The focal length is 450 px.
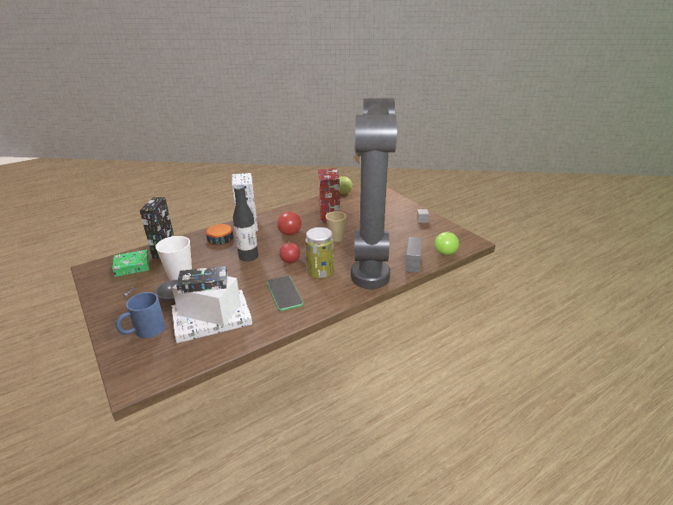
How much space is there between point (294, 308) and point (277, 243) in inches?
13.37

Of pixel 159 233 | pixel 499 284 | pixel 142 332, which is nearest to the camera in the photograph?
pixel 142 332

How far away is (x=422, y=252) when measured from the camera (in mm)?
1396

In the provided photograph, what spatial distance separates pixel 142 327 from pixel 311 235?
1.567ft

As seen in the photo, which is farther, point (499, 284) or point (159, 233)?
point (499, 284)

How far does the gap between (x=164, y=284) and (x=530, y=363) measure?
1775 mm

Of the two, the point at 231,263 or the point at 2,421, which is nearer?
the point at 231,263

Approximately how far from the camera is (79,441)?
1.87 metres

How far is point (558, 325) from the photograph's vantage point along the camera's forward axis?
2431 millimetres

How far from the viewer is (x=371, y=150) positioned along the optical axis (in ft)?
3.36

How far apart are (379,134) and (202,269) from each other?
52.7 cm

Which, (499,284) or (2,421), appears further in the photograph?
(499,284)

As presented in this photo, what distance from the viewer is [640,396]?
2025 millimetres

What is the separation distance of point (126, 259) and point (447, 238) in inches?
37.34

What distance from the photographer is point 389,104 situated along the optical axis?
130.7 cm

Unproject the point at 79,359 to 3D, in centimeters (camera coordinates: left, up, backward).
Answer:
(128.5, -53.4, -226.7)

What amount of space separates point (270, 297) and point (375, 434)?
3.212 feet

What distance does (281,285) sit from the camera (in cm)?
124.3

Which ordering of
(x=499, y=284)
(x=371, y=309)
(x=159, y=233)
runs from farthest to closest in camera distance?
(x=499, y=284), (x=371, y=309), (x=159, y=233)

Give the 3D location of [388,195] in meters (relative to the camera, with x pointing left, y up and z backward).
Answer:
(-0.200, 0.219, -1.745)

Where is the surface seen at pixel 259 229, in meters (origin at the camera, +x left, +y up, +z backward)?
(0.261, 0.078, -1.531)

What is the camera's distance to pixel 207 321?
1.09 meters

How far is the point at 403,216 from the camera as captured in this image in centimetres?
159.7
